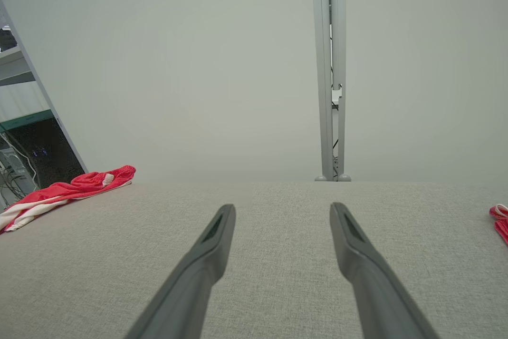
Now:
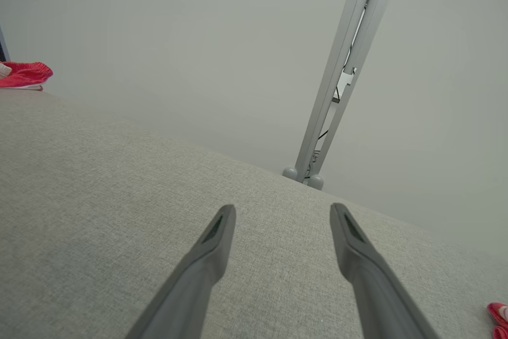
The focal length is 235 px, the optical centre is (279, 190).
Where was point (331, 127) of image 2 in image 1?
[340, 133]
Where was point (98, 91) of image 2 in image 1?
[158, 172]
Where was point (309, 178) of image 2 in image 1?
[338, 178]
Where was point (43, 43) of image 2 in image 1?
[110, 152]
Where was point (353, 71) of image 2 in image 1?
[340, 86]
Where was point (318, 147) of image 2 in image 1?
[335, 154]
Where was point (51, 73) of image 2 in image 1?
[134, 170]
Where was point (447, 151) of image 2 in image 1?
[443, 114]
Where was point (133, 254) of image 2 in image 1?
[249, 242]
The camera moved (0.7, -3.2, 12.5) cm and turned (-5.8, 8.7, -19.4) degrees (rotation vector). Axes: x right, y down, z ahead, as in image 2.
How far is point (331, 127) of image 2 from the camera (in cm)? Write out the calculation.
Same point in image 1: (340, 133)
Lens distortion: small
Without the rotation = (340, 133) rotated by (5.8, -8.7, 19.4) degrees = (324, 128)
Parallax in x = 324 - 331 = -7 px, too small to triangulate
Estimated depth ≈ 55.8 cm
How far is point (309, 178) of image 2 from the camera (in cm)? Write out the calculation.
Same point in image 1: (338, 178)
Lens distortion: small
Without the rotation = (338, 178) rotated by (5.8, -8.7, 19.4) degrees = (307, 169)
Parallax in y = 169 - 178 = -9 px, too small to triangulate
Estimated depth ≈ 63.5 cm
